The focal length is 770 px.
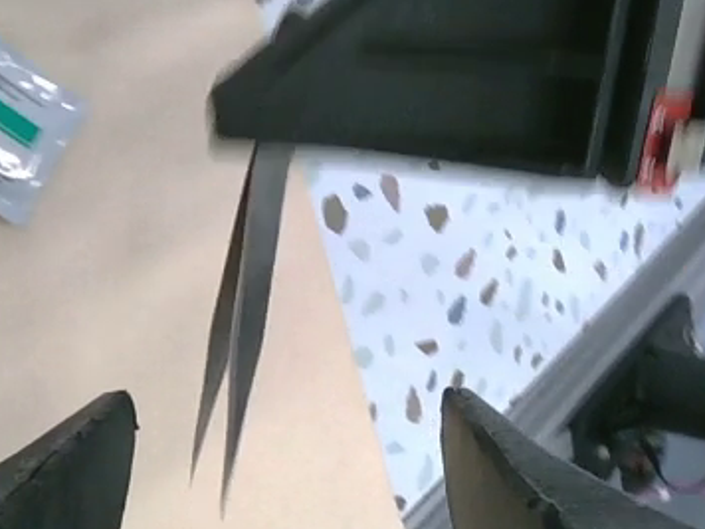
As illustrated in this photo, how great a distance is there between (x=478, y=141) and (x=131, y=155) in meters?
0.15

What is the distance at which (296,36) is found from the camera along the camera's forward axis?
16.1 centimetres

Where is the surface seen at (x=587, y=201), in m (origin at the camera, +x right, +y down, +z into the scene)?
(0.161, -0.043, 0.535)

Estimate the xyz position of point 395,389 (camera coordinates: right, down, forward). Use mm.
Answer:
(22, 64, 399)

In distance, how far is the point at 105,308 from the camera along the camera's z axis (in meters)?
0.27

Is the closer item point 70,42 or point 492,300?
point 70,42

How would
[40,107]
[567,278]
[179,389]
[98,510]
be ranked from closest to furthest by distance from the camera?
[98,510]
[40,107]
[179,389]
[567,278]

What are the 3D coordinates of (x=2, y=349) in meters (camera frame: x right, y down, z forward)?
(-0.112, 0.027, 0.243)

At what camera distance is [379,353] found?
0.39 m

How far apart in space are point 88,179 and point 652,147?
18.3 cm

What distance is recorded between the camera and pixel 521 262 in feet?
1.57

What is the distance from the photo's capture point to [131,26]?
0.27m

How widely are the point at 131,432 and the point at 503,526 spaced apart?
7.5 cm

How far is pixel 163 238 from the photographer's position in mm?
283

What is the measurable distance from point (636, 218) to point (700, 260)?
0.14m

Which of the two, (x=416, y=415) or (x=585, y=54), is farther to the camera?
(x=416, y=415)

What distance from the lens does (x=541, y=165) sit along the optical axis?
16.1 centimetres

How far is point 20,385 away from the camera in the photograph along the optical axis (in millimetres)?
248

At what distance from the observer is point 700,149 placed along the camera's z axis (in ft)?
0.49

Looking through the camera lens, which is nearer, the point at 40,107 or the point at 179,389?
the point at 40,107

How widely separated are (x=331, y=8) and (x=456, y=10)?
2.6 centimetres

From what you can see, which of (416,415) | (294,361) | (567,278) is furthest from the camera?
(567,278)

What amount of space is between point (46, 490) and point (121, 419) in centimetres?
3.7
